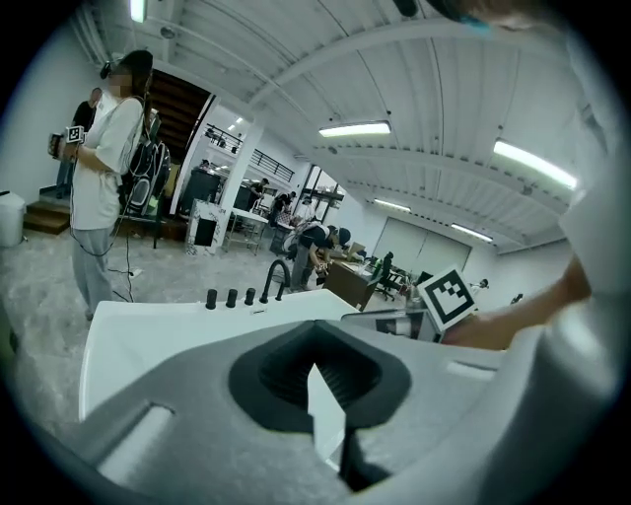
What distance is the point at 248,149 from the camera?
2.269m

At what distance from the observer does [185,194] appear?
80.32 inches

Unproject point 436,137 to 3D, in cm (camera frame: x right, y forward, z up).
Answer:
(169.0, 143.1, 158.3)

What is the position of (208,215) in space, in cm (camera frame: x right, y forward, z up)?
(-160.2, 194.3, 53.4)

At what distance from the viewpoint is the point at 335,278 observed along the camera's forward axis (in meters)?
1.667

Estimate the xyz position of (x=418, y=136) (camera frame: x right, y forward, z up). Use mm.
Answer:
(1529, 1618, 1692)

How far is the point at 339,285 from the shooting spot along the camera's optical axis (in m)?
1.632

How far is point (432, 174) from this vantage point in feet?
7.589

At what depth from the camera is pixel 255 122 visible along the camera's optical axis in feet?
6.936

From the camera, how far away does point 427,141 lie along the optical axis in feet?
5.268

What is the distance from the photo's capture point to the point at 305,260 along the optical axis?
84.37 inches

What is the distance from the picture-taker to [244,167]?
2.346 metres
